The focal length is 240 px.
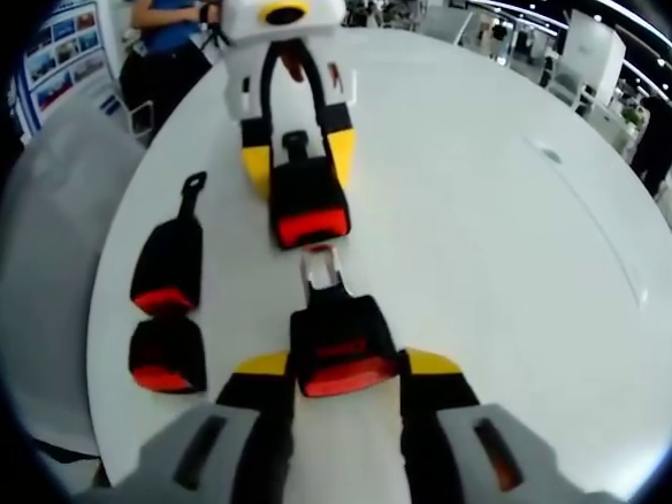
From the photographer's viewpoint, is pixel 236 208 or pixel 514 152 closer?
pixel 236 208

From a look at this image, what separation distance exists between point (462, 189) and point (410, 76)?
1.153 ft

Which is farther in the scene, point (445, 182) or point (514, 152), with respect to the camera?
point (514, 152)

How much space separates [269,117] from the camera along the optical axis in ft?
0.52

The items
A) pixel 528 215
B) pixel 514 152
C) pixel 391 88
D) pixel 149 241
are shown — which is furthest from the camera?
pixel 391 88

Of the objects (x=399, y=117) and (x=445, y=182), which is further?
(x=399, y=117)

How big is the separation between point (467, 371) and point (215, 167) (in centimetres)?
29.2

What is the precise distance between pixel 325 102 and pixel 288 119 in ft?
0.50

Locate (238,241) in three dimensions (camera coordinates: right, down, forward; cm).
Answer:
(-7.5, -0.8, 17.7)

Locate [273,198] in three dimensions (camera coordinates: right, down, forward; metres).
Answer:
(-0.043, -0.037, 0.160)

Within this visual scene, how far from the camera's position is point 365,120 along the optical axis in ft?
0.87

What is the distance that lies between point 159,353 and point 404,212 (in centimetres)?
19.5

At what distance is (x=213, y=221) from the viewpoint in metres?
0.19

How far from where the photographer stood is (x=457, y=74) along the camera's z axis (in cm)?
41.9

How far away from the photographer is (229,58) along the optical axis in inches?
4.77

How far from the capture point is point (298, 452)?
3.88 inches

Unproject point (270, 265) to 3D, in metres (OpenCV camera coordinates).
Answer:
(-0.045, 0.009, 0.163)

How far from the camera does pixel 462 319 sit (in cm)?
13.4

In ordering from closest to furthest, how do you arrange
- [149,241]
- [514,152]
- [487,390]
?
[487,390] → [149,241] → [514,152]

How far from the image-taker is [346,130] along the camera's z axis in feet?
0.54

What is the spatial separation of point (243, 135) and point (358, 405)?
0.19 m

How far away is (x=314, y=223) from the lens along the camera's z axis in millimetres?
152

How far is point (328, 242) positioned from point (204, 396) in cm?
13.6
